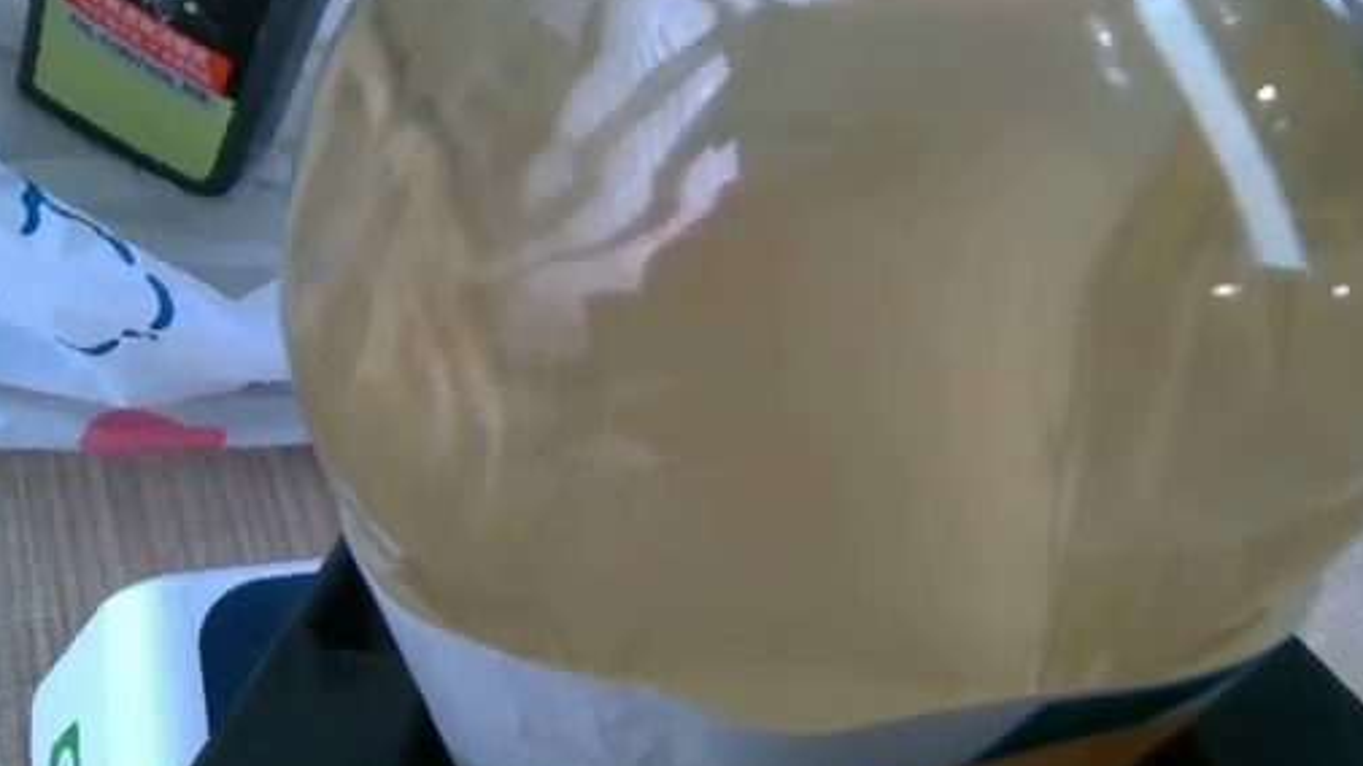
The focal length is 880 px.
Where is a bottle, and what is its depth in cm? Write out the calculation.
Location: (168, 33)
Edge pixels: (20, 66), (300, 66)
Size in pixels = 300 - 20 = 280 px
Actual size ≈ 7.3 cm
Depth = focal length · actual size / size in pixels = 880 · 7.3 / 280 = 22.9 cm
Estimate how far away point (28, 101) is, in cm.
23.9
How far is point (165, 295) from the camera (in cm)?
14.5
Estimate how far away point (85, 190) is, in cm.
22.8
